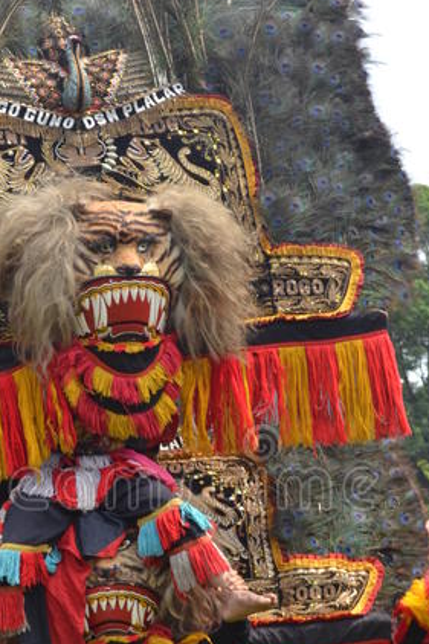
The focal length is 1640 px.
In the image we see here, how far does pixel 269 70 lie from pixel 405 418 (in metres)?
1.48

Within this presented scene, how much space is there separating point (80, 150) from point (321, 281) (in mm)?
1070

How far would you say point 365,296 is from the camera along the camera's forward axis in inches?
260

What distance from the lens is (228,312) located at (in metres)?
6.10

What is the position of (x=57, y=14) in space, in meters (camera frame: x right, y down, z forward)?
(-0.62, -1.20, 6.55)

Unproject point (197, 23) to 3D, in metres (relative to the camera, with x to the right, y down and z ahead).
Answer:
(-0.07, -1.17, 6.61)

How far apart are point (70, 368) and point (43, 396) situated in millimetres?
172

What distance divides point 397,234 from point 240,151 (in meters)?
0.72

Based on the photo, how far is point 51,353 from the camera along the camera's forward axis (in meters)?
5.90

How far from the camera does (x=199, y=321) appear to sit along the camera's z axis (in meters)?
6.07

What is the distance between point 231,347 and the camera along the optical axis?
20.1 feet

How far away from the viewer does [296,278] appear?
6.51 metres

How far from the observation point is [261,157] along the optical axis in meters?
6.58

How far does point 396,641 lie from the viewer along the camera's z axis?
5.70 m

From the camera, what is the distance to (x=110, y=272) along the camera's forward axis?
5917 mm

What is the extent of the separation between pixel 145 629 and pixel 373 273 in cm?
177

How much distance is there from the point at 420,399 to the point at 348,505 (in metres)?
25.8

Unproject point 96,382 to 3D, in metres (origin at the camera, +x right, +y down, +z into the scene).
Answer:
(-0.42, 0.21, 5.84)
